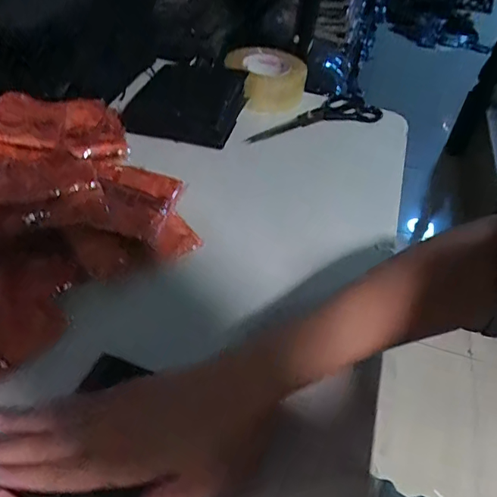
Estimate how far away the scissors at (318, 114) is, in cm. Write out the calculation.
Edges: (247, 138), (382, 114)
Real size across the view ≈ 21.0 cm
Size in pixels = √((382 - 247)² + (138 - 114)²) = 137 px
Focal length ≈ 470 px
Distance = focal length × real size / size in pixels = 470 × 21.0 / 137 = 72.0 cm
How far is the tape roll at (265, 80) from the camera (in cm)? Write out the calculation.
Edges: (225, 67), (307, 67)
Real size across the view ≈ 13.1 cm
Size in pixels = 307 - 225 = 82 px
Distance = focal length × real size / size in pixels = 470 × 13.1 / 82 = 75.1 cm
